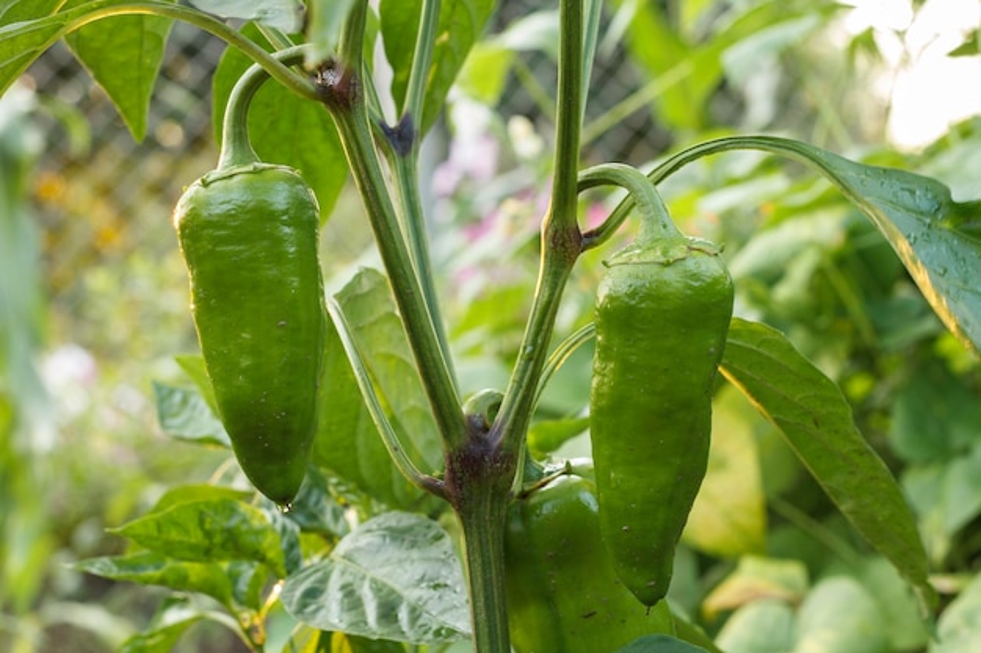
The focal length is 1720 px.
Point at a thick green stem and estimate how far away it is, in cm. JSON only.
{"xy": [394, 251], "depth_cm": 48.8}
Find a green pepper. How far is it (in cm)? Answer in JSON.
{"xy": [256, 301], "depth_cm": 46.0}
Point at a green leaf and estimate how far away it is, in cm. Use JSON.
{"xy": [828, 443], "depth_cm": 57.2}
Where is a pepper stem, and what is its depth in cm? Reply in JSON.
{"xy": [240, 110], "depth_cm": 48.9}
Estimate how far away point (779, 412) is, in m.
0.576
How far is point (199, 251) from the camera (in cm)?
46.2
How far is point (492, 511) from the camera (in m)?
0.511
